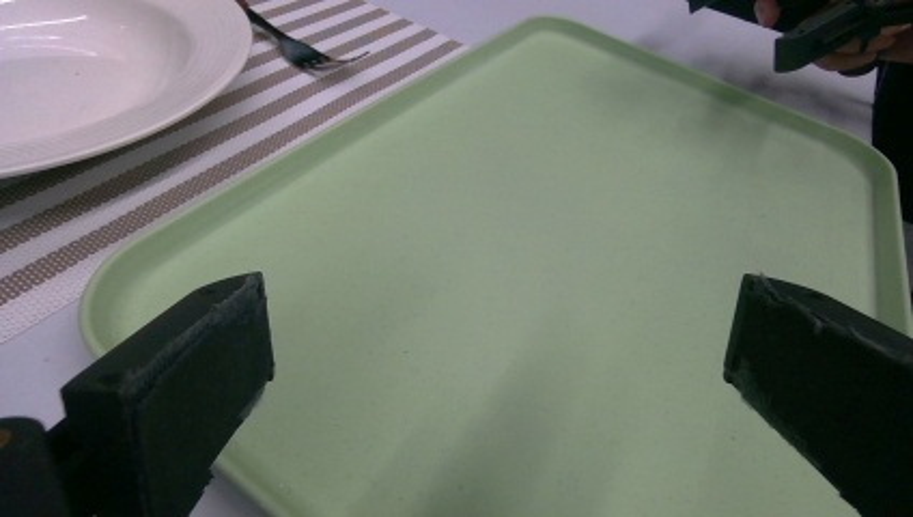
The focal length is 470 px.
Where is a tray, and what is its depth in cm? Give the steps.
Position in the image: (560, 235)
Edges: (102, 267), (903, 267)
Size in the image = 903 - 102 = 801 px
Physical size ≈ 35.4 cm
Depth = focal length × physical size / size in the image = 470 × 35.4 / 801 = 20.8 cm
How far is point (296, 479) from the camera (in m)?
0.137
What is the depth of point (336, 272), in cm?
18.8
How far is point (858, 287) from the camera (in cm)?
23.2
